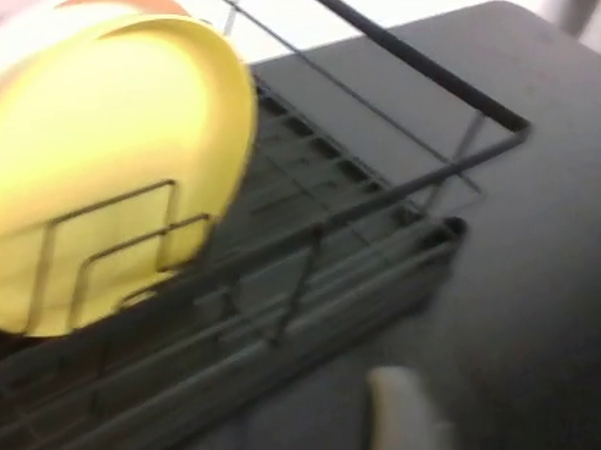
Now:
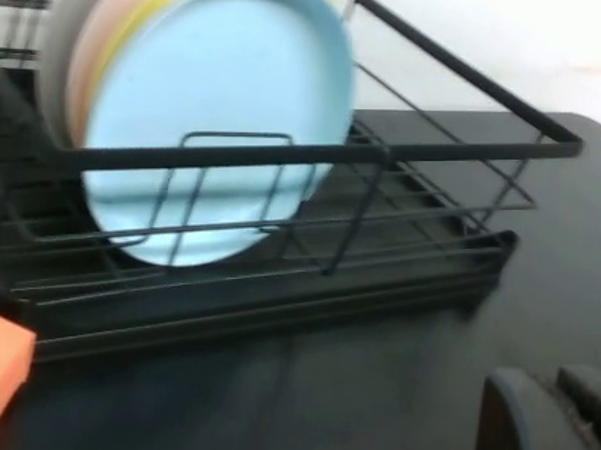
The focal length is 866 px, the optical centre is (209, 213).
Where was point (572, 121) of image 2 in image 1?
[498, 15]
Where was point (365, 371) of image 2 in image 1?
out of view
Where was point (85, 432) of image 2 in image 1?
out of view
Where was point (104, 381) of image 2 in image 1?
out of view
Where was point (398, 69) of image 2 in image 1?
[311, 5]
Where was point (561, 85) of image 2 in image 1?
out of view
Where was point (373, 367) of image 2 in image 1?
[334, 444]
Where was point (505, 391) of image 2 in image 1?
on the gripper
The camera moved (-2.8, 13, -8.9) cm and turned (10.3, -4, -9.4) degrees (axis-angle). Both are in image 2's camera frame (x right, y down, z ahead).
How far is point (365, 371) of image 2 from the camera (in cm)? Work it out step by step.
Same point in image 1: out of view, so can't triangulate
Estimated depth ≈ 53.1 cm
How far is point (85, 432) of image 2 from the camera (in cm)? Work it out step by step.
Same point in image 1: out of view, so can't triangulate
Estimated depth ≈ 42.2 cm
